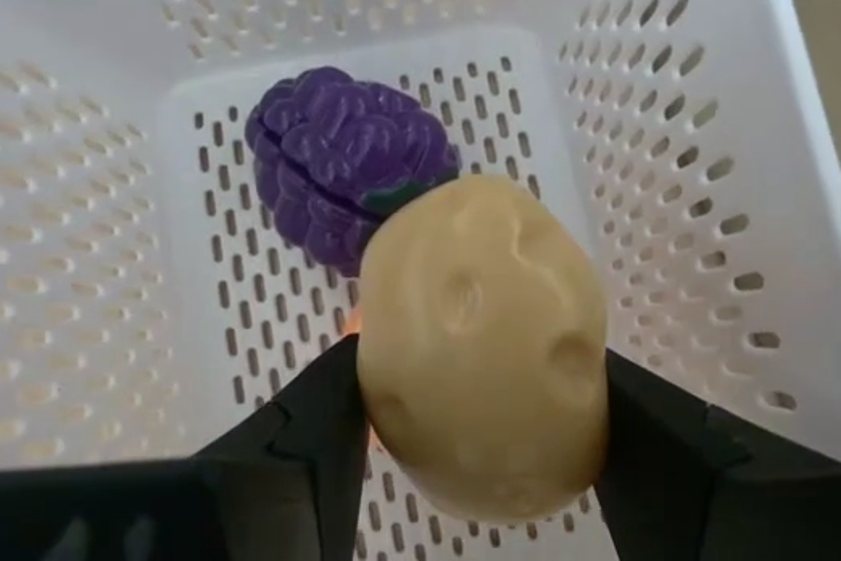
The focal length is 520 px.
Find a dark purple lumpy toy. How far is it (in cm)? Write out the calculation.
Pixel: (355, 152)
Opposite edges: (274, 219), (404, 93)
Size in pixels = sqrt((404 - 274)^2 + (219 - 93)^2) = 181 px
Actual size ≈ 4.4 cm
Depth = focal length * actual size / size in pixels = 520 * 4.4 / 181 = 12.6 cm
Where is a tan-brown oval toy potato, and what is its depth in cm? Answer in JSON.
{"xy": [484, 382], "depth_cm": 7.9}
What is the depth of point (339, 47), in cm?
16.3
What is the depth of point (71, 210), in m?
0.118
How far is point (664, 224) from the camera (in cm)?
12.2
